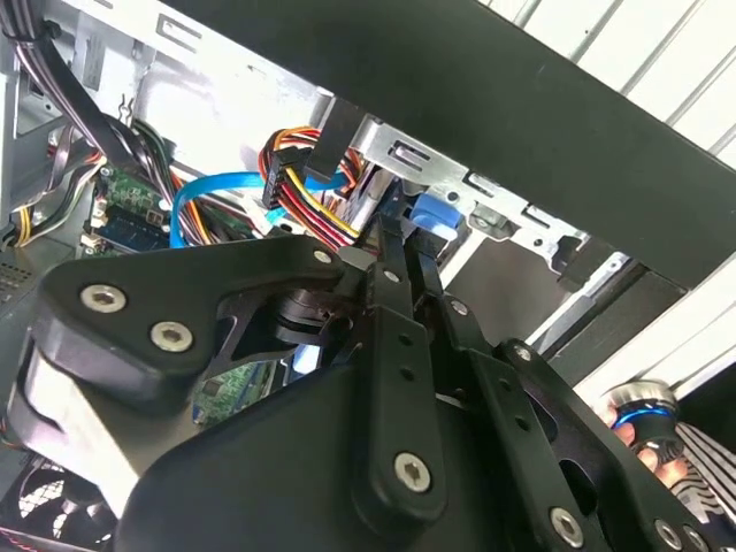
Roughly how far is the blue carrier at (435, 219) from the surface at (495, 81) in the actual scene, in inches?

I get 1.9 inches.

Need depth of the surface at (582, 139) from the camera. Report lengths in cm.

The surface at (582, 139) sits about 12.3 centimetres away.

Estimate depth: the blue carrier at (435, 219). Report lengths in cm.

Depth: 15.2 centimetres.

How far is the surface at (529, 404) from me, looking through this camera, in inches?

About 3.7 inches.

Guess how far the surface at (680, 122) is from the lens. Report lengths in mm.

Looks like 293 millimetres.

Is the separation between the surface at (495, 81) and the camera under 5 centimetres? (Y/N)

N

